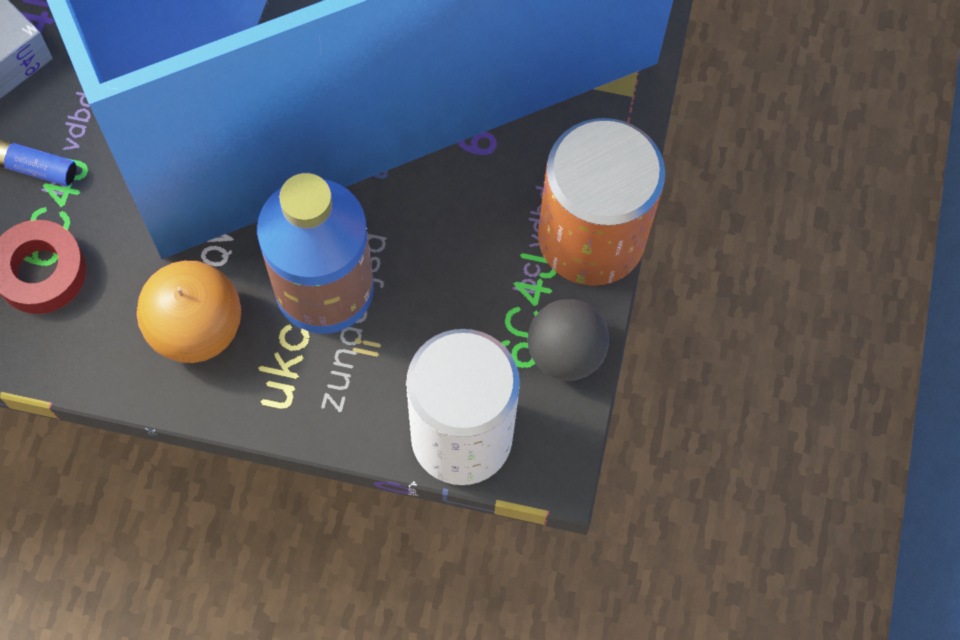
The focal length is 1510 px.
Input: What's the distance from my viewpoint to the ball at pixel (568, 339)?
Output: 37.9 in
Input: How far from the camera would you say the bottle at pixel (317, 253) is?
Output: 35.9 in
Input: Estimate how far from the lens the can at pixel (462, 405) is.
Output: 34.3 in
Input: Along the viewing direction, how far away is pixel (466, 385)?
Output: 34.5 in
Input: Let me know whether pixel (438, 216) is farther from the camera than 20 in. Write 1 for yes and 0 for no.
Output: 1
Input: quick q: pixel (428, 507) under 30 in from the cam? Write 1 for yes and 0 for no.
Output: 0
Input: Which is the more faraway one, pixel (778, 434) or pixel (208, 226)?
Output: pixel (778, 434)
